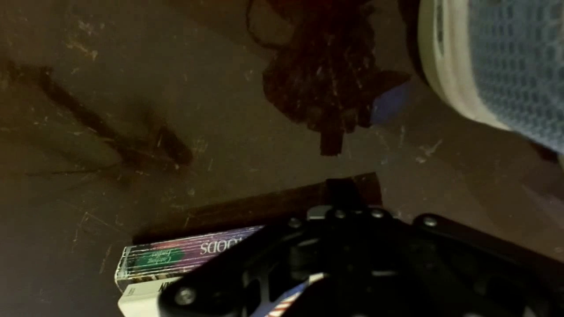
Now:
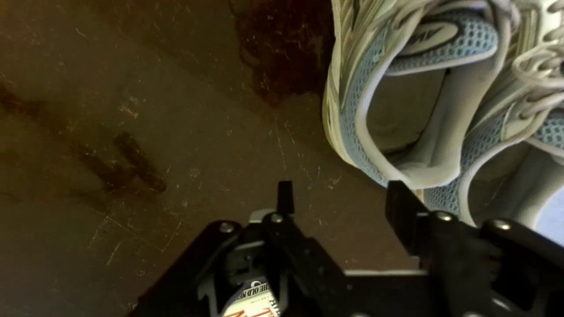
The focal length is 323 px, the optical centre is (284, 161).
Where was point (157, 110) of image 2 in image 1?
[126, 46]
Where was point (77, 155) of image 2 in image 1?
[23, 129]
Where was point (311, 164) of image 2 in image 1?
[390, 127]
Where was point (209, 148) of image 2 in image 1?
[218, 108]
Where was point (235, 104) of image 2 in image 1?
[256, 26]
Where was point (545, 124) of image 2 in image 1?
out of view
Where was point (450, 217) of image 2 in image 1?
on the gripper
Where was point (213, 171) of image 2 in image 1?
[229, 145]
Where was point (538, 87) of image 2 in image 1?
out of view
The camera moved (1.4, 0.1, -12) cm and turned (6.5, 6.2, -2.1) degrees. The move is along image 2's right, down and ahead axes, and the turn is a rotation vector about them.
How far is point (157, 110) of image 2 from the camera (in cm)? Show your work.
In image 1: (126, 46)
Lens distortion: small
With the camera's turn undone = (126, 46) rotated by (-6.5, -6.2, 2.1) degrees = (91, 74)
Shift in x = 91 − 157 = -66 px
Pixels from centre = 91 − 284 = -193 px
Depth = (focal length × move right − pixels from centre × move ahead) ÷ shift = (323 × 1.4 − (-193) × (-12)) ÷ (-66) = (452.2 − 2316) ÷ (-66) = -1863.8 ÷ (-66) = 28.2 cm
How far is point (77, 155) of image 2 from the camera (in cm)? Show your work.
In image 1: (23, 129)
Lens distortion: small
With the camera's turn undone = (23, 129) rotated by (-6.5, -6.2, 2.1) degrees = (-38, 153)
Shift in x = -38 − 77 = -115 px
Pixels from centre = -38 − 284 = -322 px
Depth = (focal length × move right − pixels from centre × move ahead) ÷ shift = (323 × 1.4 − (-322) × (-12)) ÷ (-115) = (452.2 − 3864) ÷ (-115) = -3411.8 ÷ (-115) = 29.7 cm
